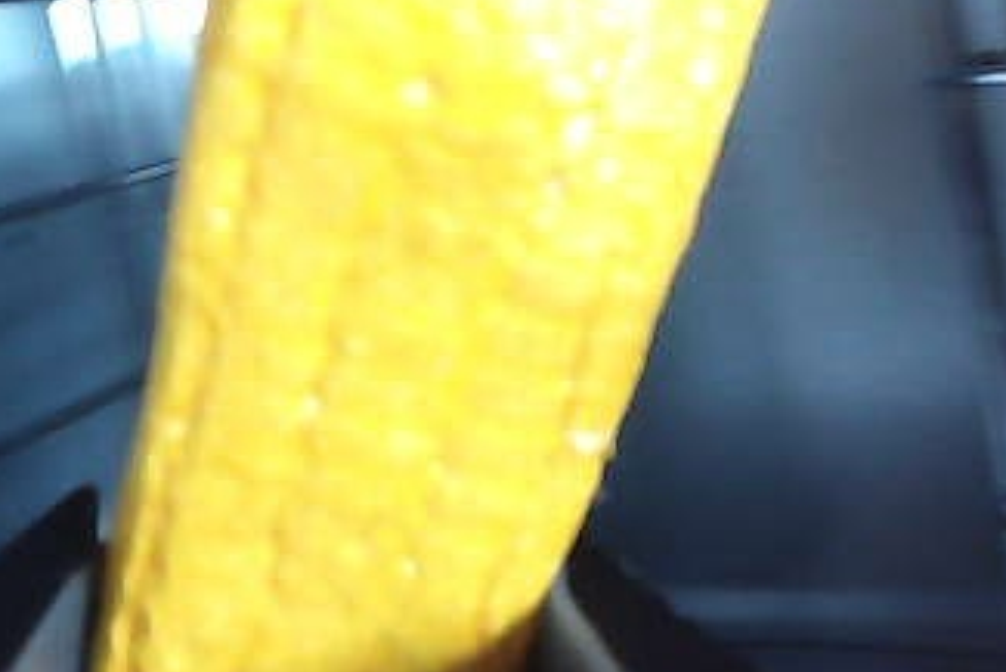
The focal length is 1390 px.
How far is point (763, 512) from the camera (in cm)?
31.4
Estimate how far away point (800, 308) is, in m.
0.300
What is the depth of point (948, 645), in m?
0.301
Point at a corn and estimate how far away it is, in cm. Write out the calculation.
Position in the image: (437, 289)
Edges: (161, 296), (619, 417)
Span in the image = √((619 − 161)² + (417 − 296)²) = 474 px
Physical span ≈ 3.4 cm
Depth = focal length × physical span ÷ span in the image = 1390 × 3.4 ÷ 474 = 10.0 cm
